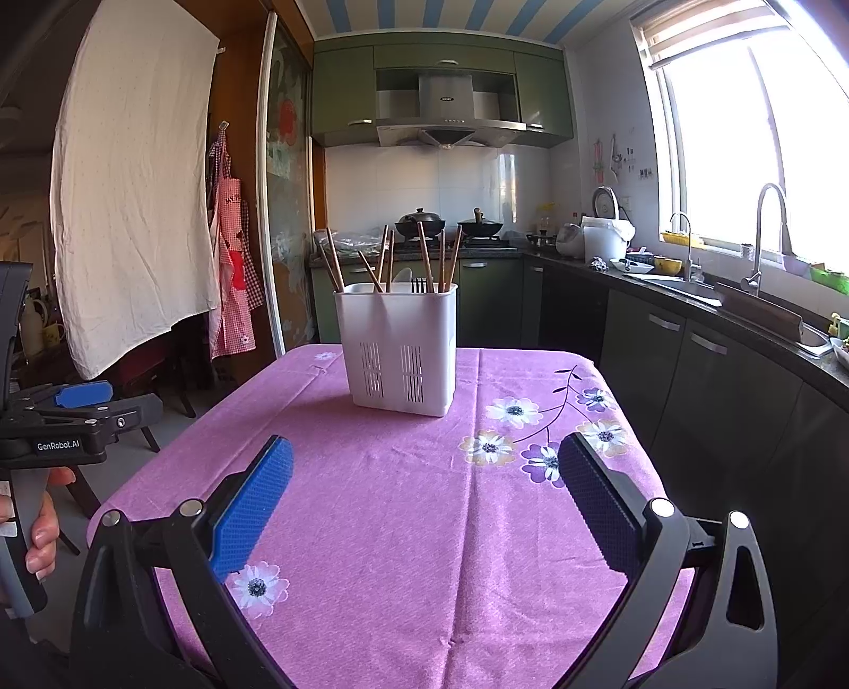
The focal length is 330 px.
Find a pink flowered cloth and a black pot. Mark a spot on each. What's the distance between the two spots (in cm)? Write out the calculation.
Pink flowered cloth: pixel (423, 551), depth ~ 22.2 cm
Black pot: pixel (408, 226), depth ~ 193.9 cm
Gap in the image plane ~ 93.5 cm
Depth gap = 193.9 - 22.2 = 171.7 cm
Distance = sqrt(gap in the image plane**2 + depth gap**2) = sqrt(93.5**2 + 171.7**2) = 195.5 cm
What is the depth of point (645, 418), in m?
0.844
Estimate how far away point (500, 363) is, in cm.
54.7
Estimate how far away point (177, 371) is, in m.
1.644
